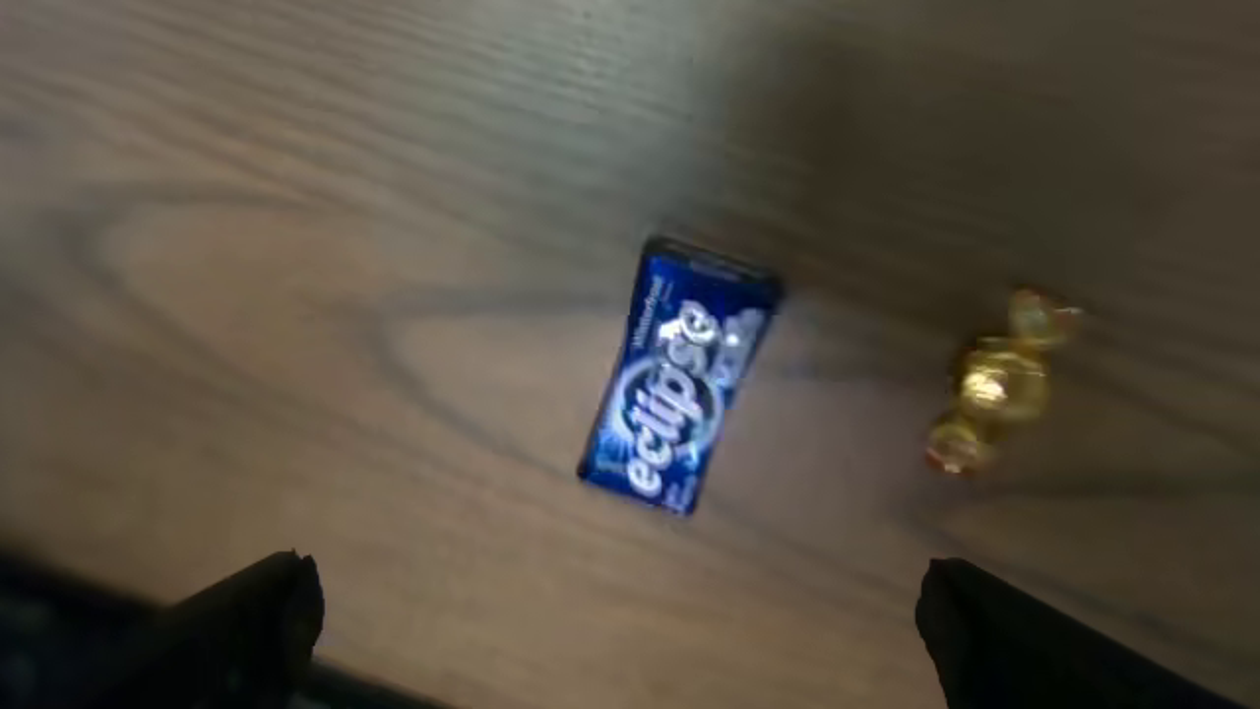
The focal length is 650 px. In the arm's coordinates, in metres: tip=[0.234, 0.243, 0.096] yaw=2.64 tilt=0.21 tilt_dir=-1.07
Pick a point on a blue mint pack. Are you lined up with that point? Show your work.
Blue mint pack: at (678, 402)
Where the gripper would land: (693, 343)
Error right in the picture: about -0.004 m
Error up in the picture: about -0.020 m
Picture right, in the arm's axes = (cos(yaw), sin(yaw)) = (cos(2.64), sin(2.64)) = (-0.877, 0.481)
Picture up, in the arm's axes = (-sin(yaw), cos(yaw)) = (-0.481, -0.877)
Move = error right * picture right + error up * picture up = -0.004 * (-0.877, 0.481) + (-0.020) * (-0.481, -0.877) = (0.013, 0.016) m
New position = tip + move = (0.234, 0.243) + (0.013, 0.016) = (0.247, 0.259) m
Distance to move = sqrt(0.013^2 + 0.016^2) = 0.021 m
Lined up (within 0.02 m)? 0.021 >= 0.02, so no
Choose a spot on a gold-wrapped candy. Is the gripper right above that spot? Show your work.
Gold-wrapped candy: at (1001, 381)
Where the gripper would land: (693, 343)
Error right in the picture: about 0.084 m
Error up in the picture: about -0.003 m
Picture right, in the arm's axes = (cos(yaw), sin(yaw)) = (cos(2.64), sin(2.64)) = (-0.877, 0.481)
Picture up, in the arm's axes = (-sin(yaw), cos(yaw)) = (-0.481, -0.877)
Move = error right * picture right + error up * picture up = 0.084 * (-0.877, 0.481) + (-0.003) * (-0.481, -0.877) = (-0.072, 0.043) m
New position = tip + move = (0.234, 0.243) + (-0.072, 0.043) = (0.162, 0.286) m
Distance to move = sqrt((-0.072)^2 + 0.043^2) = 0.084 m
Lined up (within 0.02 m)? 0.084 >= 0.02, so no
